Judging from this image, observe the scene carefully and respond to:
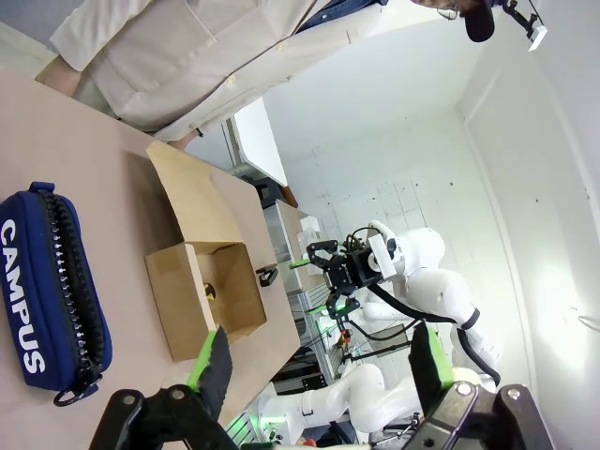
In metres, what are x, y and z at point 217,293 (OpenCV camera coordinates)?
(-0.181, 0.139, 0.719)

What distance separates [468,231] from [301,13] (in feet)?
10.32

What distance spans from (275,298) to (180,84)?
2.298ft

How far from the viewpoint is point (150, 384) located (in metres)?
0.43

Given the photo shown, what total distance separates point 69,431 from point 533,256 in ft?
10.54

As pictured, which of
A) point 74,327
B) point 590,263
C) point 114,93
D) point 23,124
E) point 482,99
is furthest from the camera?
point 482,99

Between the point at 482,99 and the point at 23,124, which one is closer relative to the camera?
the point at 23,124

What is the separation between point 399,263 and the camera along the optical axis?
0.64m

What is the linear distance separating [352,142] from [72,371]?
3361 mm

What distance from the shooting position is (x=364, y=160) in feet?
10.93

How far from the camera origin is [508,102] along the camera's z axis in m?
2.12

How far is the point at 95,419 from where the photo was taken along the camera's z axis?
31.2 cm

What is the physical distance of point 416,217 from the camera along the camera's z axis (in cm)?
322.9

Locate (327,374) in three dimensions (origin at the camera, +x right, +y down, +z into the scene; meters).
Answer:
(0.164, 0.881, 1.942)

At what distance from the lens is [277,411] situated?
0.94 meters

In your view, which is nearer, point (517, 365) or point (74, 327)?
point (74, 327)

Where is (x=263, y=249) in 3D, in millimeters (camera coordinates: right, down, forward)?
(-119, 64, 1094)

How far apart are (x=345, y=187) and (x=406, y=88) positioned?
1.17 meters

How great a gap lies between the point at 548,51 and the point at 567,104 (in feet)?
1.08

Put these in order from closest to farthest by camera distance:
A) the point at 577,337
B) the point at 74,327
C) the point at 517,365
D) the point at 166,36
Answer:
the point at 74,327 → the point at 166,36 → the point at 577,337 → the point at 517,365

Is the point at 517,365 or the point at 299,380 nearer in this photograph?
the point at 299,380

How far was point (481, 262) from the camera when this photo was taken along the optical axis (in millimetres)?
3097

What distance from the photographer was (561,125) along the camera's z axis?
157.6 centimetres
